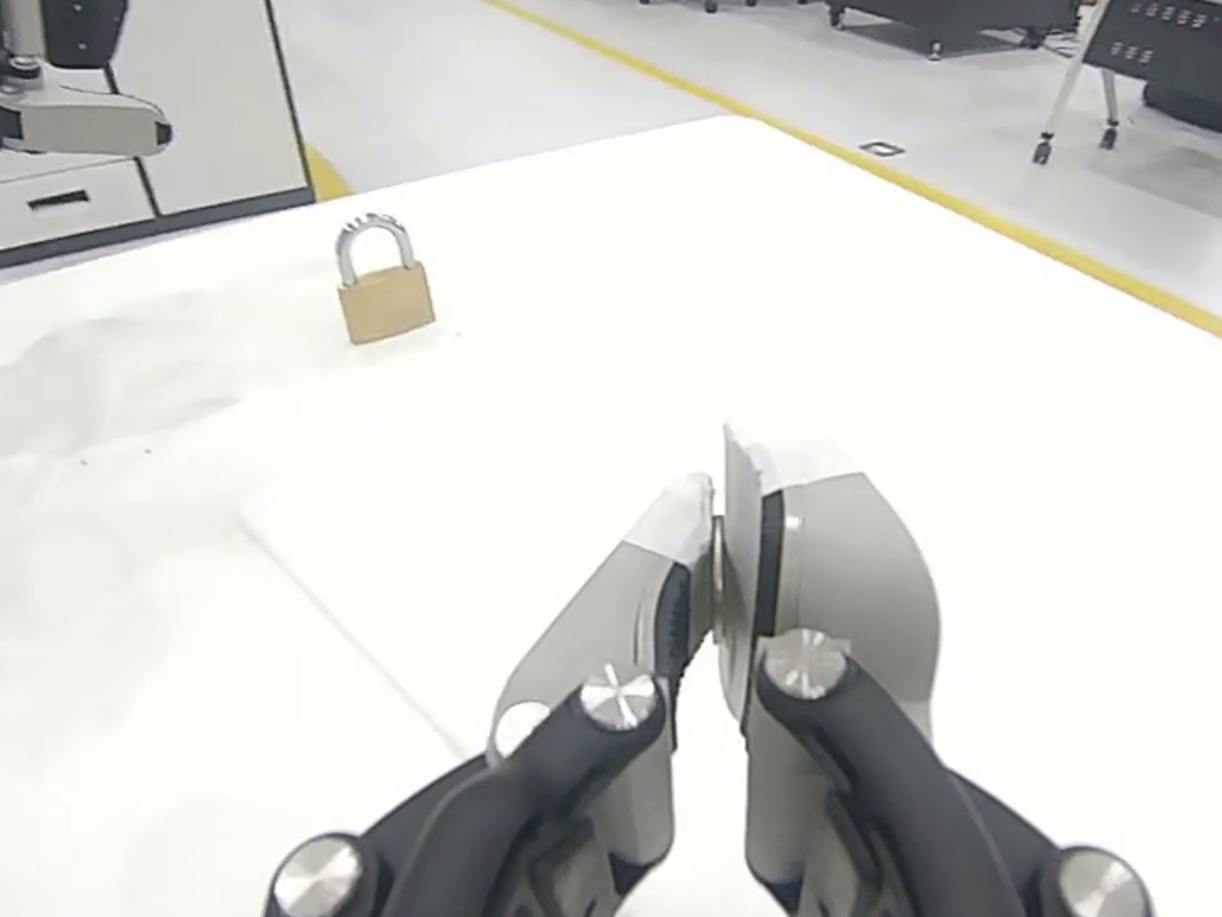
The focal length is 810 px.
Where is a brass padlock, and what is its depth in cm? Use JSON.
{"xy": [390, 301], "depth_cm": 42.1}
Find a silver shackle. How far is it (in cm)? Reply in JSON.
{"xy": [375, 220], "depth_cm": 42.6}
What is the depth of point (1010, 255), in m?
0.520
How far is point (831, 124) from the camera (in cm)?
271.4
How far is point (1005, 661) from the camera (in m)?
0.280
